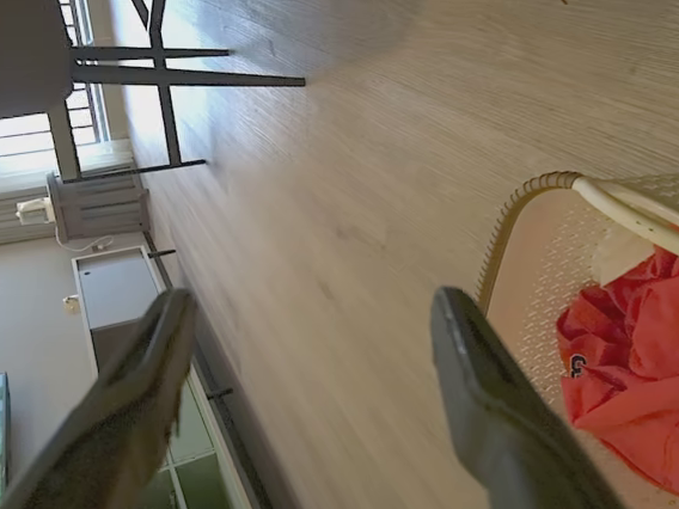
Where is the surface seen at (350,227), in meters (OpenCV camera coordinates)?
(0.020, -0.050, 1.062)

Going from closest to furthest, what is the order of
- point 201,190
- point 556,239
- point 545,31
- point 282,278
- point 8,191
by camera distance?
1. point 556,239
2. point 545,31
3. point 282,278
4. point 201,190
5. point 8,191

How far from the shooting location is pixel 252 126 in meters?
1.469

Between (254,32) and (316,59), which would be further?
(254,32)

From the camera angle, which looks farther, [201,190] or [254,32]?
[201,190]

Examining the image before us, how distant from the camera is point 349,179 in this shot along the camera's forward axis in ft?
3.339

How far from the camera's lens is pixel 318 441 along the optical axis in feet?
4.936

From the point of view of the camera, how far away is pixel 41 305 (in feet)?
10.466

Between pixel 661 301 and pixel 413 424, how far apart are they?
624 mm

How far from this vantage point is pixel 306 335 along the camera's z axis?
4.645 ft

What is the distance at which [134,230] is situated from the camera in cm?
360.0

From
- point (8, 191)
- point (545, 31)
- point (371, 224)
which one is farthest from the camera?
point (8, 191)

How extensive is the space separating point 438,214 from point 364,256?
261mm

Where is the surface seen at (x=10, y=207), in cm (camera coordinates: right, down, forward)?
(-206.3, -29.4, 356.2)

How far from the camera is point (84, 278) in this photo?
2685 millimetres

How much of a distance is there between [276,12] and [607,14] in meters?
0.809

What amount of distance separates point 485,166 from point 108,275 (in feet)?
7.921

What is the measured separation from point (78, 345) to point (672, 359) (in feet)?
9.734

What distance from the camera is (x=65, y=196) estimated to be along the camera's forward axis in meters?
3.329

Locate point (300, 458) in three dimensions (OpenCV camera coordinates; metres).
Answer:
(-0.111, 0.576, 1.718)

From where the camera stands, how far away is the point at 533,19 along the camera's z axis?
0.559m

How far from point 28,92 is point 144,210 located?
9.214 ft

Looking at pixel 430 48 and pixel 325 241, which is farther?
pixel 325 241
